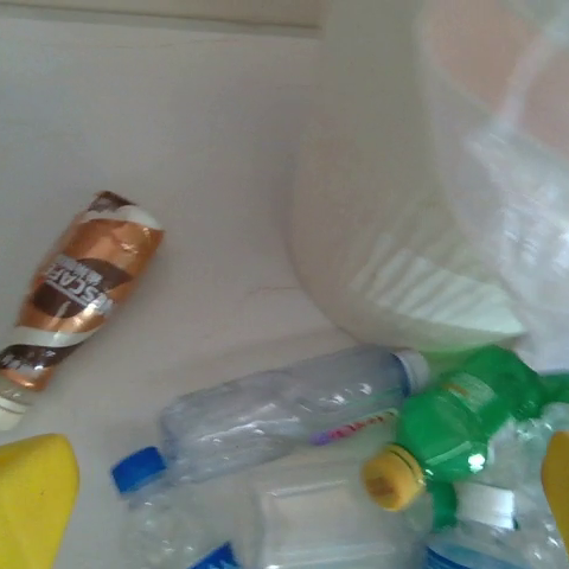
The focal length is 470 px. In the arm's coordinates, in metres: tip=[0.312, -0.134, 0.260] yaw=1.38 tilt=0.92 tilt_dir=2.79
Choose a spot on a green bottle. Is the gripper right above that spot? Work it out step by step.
Green bottle: at (454, 433)
Where the gripper would land: (234, 494)
Error right in the image ≈ 0.122 m
Error up in the image ≈ 0.030 m
Image right, in the arm's axes = (cos(yaw), sin(yaw)) = (cos(1.38), sin(1.38)) = (0.190, 0.982)
Image up, in the arm's axes = (-sin(yaw), cos(yaw)) = (-0.982, 0.190)
Move = error right × image right + error up × image up = 0.122 × (0.190, 0.982) + 0.030 × (-0.982, 0.190) = (-0.006, 0.126) m
New position = tip + move = (0.312, -0.134) + (-0.006, 0.126) = (0.306, -0.008) m
Distance to move = √((-0.006)² + 0.126²) = 0.126 m
Lined up (within 0.02 m)? 0.126 ≥ 0.02, so no
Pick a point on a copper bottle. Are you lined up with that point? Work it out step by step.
Copper bottle: at (75, 296)
Where the gripper would land: (234, 494)
Error right in the image ≈ -0.107 m
Error up in the image ≈ 0.110 m
Image right, in the arm's axes = (cos(yaw), sin(yaw)) = (cos(1.38), sin(1.38)) = (0.190, 0.982)
Image up, in the arm's axes = (-sin(yaw), cos(yaw)) = (-0.982, 0.190)
Move = error right × image right + error up × image up = -0.107 × (0.190, 0.982) + 0.110 × (-0.982, 0.190) = (-0.128, -0.084) m
New position = tip + move = (0.312, -0.134) + (-0.128, -0.084) = (0.184, -0.218) m
Distance to move = √((-0.128)² + (-0.084)²) = 0.153 m
Lined up (within 0.02 m)? 0.153 ≥ 0.02, so no
